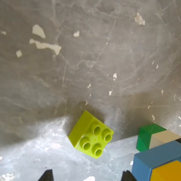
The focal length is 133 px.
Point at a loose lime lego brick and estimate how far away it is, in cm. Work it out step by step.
Position in the image: (90, 135)
Edge pixels: (74, 125), (105, 145)
Size in the image = √((105 − 74)² + (145 − 125)²) = 37 px
Actual size ≈ 3.6 cm
Distance = focal length × actual size ÷ size in the image = 133 × 3.6 ÷ 37 = 12.9 cm
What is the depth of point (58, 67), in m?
0.112
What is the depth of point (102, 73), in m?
0.133
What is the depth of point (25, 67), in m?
0.101
